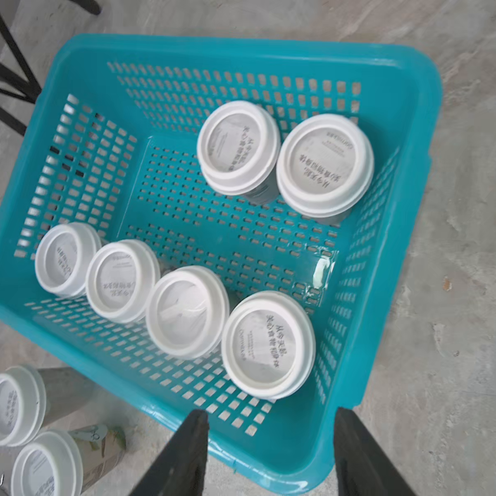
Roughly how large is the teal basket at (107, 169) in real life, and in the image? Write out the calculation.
Real size ≈ 26.3 cm
Opposite edges: (147, 413), (261, 40)
Size in the image = √((261 − 147)² + (413 − 40)²) = 390 px
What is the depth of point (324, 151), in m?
0.218
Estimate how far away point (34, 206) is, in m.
0.291
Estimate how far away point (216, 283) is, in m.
0.230
